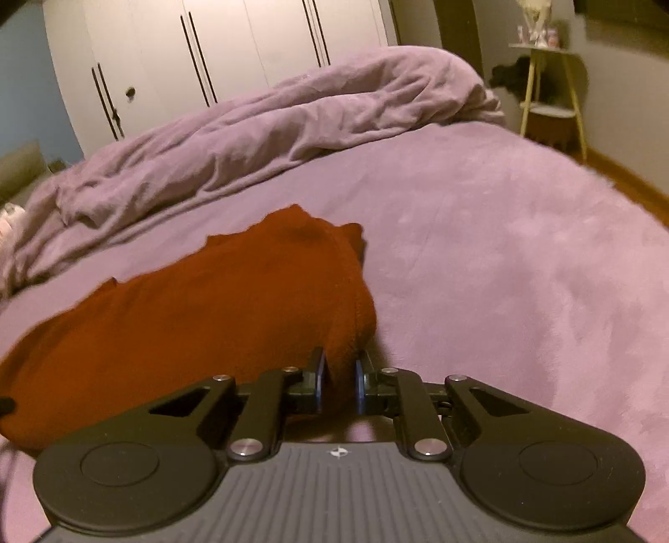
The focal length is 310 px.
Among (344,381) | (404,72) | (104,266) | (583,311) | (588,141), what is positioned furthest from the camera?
(588,141)

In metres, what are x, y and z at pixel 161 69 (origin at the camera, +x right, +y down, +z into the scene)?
(-1.261, -1.510, 1.545)

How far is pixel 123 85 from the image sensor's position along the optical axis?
1.54 meters

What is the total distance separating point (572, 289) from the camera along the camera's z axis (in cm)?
19.0

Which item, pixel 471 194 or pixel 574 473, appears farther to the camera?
pixel 471 194

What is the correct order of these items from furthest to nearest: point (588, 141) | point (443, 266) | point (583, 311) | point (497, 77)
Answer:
point (497, 77) > point (588, 141) > point (443, 266) > point (583, 311)

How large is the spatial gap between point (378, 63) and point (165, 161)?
0.50 metres

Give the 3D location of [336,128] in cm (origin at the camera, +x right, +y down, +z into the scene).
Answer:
(-0.5, -29.6, 54.5)

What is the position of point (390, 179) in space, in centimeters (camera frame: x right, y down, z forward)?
(6.7, -13.6, 39.2)

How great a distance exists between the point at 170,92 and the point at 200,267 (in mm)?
2199

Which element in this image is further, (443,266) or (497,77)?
(497,77)

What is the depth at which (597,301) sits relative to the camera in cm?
17.3

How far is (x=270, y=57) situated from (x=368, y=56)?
1.54 metres

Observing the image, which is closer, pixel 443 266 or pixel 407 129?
pixel 443 266

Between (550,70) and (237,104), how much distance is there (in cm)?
199.1

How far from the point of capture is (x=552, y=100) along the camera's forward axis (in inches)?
57.85

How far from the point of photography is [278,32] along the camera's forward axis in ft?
5.02

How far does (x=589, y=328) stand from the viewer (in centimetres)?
16.0

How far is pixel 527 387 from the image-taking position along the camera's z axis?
5.82 inches

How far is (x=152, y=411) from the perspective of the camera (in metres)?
0.06

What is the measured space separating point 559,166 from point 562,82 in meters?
1.87

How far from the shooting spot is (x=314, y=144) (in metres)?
0.54

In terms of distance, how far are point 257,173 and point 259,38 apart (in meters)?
1.78
